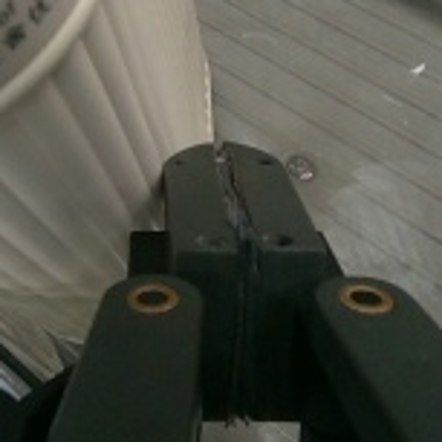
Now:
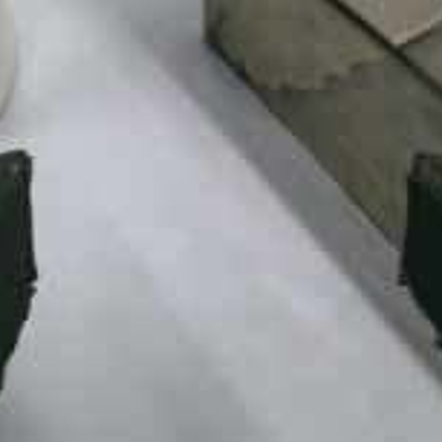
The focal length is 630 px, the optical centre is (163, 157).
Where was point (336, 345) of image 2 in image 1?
out of view
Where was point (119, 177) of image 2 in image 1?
out of view
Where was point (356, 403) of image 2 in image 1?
out of view
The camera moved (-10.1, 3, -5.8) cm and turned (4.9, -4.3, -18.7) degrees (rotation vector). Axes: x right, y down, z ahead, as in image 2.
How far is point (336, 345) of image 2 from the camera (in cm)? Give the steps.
Match in image 1: out of view, so can't triangulate
Depth by eye ~ 19.6 cm
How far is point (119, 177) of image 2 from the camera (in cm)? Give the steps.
Match in image 1: out of view, so can't triangulate
Depth by eye ~ 23.2 cm
